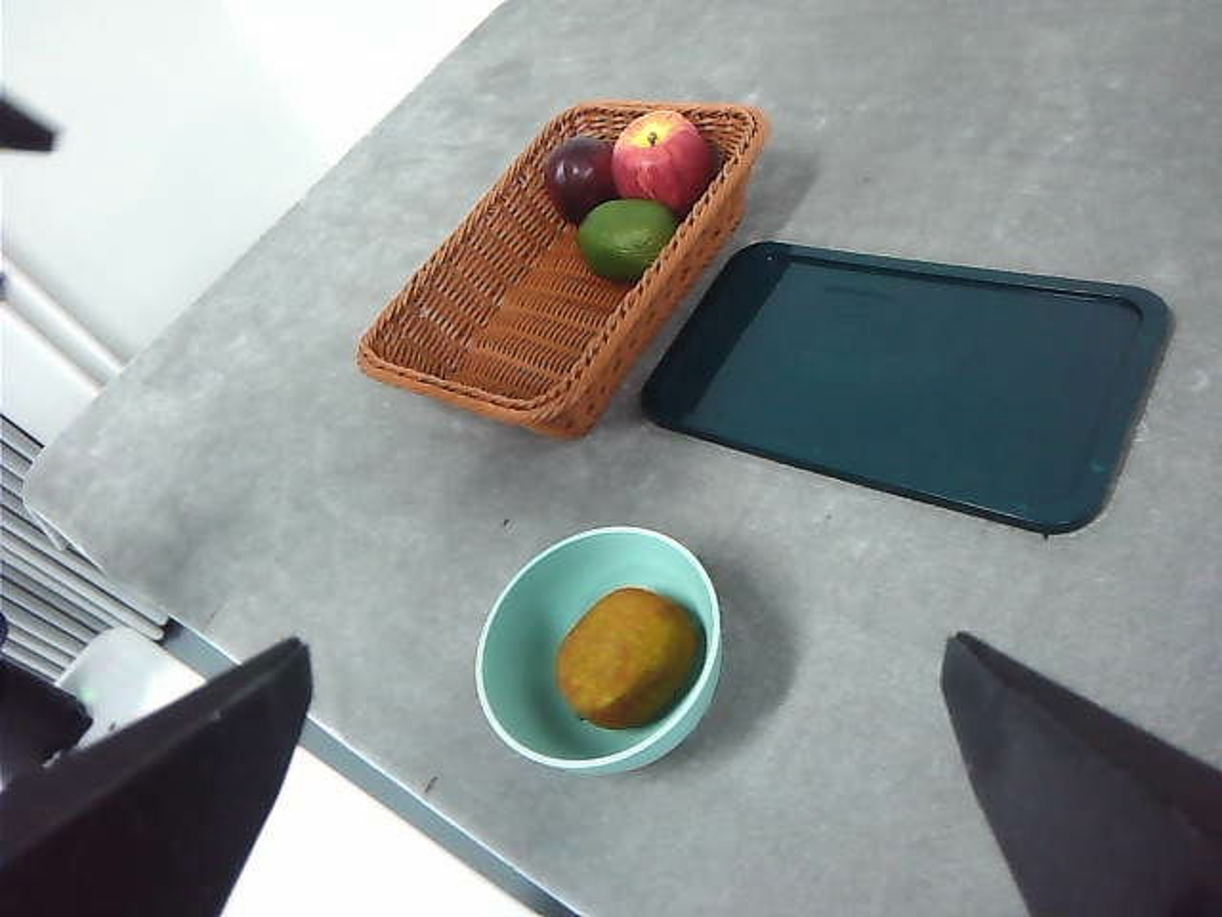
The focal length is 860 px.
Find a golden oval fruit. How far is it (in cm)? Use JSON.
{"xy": [629, 656], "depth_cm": 40.3}
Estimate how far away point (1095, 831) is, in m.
0.089
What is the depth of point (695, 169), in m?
0.590
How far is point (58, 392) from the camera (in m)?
1.388
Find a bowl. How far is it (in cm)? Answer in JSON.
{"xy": [518, 660], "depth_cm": 43.4}
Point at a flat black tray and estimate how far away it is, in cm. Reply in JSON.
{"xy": [917, 373], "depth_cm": 49.3}
